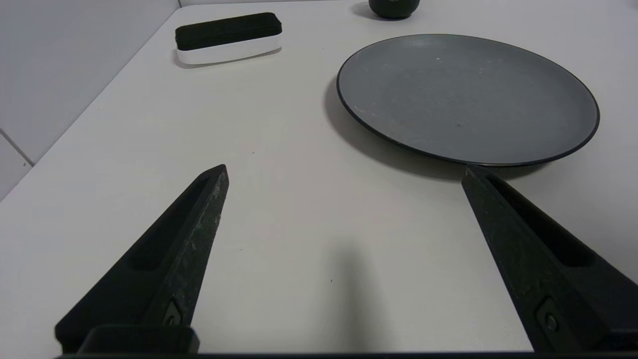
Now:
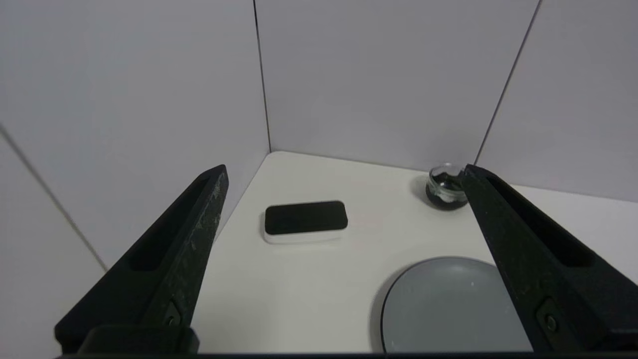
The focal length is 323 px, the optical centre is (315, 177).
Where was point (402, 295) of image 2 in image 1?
[359, 72]
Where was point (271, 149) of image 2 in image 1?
[181, 5]
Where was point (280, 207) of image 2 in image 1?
[194, 25]
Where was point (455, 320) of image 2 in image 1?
[425, 86]
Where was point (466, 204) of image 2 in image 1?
[416, 8]
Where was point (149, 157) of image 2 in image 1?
out of view
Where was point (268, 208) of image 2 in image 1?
[178, 28]
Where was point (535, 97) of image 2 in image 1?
out of view
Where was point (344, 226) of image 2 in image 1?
[277, 30]
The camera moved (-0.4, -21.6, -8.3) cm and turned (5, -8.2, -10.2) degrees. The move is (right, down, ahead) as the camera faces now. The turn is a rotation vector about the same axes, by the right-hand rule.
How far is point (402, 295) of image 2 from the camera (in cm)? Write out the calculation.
Match in image 1: (359, 72)
Lens distortion: small
With the camera's turn undone = (359, 72) rotated by (-5, 8.2, 10.2) degrees = (421, 113)
Disparity in y = 113 − 295 = -182 px
Pixels from centre = 113 − 177 = -64 px
Depth = (focal length × move down − pixels from centre × move ahead) ÷ disparity = (323 × (-21.6) − (-64) × (-8.3)) ÷ (-182) = (-6976.8 − 531.2) ÷ (-182) = -7508 ÷ (-182) = 41.3 cm
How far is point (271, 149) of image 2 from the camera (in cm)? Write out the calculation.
Match in image 1: (181, 5)
Lens distortion: small
With the camera's turn undone = (181, 5) rotated by (-5, 8.2, 10.2) degrees = (264, 30)
Disparity in y = 30 − 149 = -119 px
Pixels from centre = 30 − 177 = -147 px
Depth = (focal length × move down − pixels from centre × move ahead) ÷ disparity = (323 × (-21.6) − (-147) × (-8.3)) ÷ (-119) = (-6976.8 − 1220.1) ÷ (-119) = -8196.9 ÷ (-119) = 68.9 cm
